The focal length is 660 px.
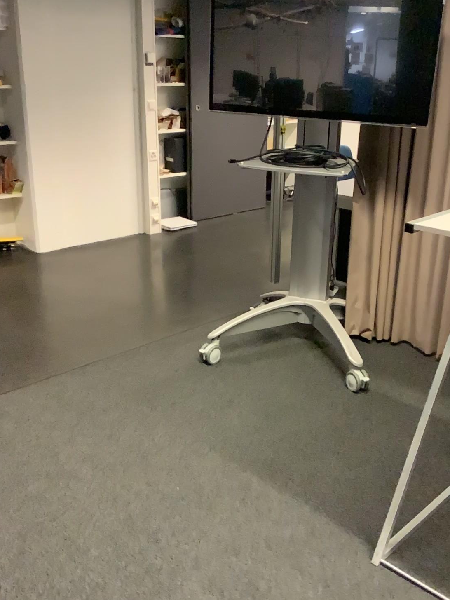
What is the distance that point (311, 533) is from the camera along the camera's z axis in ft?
7.19

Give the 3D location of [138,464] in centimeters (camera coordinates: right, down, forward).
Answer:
(-33, 63, 256)

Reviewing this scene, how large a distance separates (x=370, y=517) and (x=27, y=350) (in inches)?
80.9

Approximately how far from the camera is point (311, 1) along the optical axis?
9.71 feet

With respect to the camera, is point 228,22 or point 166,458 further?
point 228,22

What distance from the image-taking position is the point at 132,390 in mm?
3118

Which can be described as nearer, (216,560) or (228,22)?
(216,560)

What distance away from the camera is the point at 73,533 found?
2.20 m

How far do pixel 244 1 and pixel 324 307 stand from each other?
5.13ft

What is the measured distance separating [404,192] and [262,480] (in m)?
1.73

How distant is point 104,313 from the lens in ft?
13.2

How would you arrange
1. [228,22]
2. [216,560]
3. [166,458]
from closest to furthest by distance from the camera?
[216,560]
[166,458]
[228,22]

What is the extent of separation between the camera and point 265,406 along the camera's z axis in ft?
9.83

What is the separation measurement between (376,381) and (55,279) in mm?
2479

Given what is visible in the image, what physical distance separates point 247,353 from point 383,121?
4.48 ft

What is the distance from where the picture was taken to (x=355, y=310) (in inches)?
145

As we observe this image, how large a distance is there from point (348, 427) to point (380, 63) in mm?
1631

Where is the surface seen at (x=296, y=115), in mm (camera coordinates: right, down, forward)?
(344, -887, 3137)

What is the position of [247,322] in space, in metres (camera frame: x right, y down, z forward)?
(0.12, 0.12, 3.53)

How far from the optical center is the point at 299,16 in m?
3.00

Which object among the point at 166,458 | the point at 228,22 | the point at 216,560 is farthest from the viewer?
the point at 228,22

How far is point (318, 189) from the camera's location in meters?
3.35
